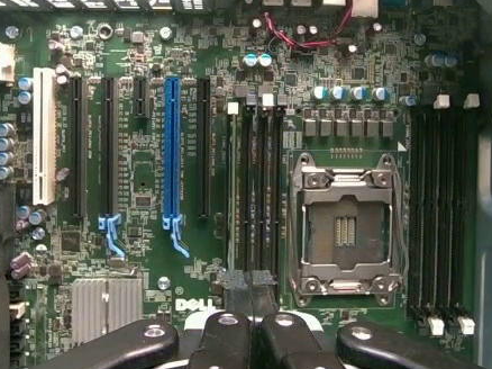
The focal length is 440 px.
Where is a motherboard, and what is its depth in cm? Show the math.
Position in the image: (182, 153)
Edge pixels: (2, 182), (468, 170)
Apparent size = √((468 - 2)² + (182 - 170)²) = 466 px
Actual size ≈ 31.0 cm
Depth = focal length × actual size / apparent size = 440 × 31.0 / 466 = 29.3 cm
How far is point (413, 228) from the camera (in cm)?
29.4
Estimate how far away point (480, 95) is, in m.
0.30
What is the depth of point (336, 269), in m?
0.29
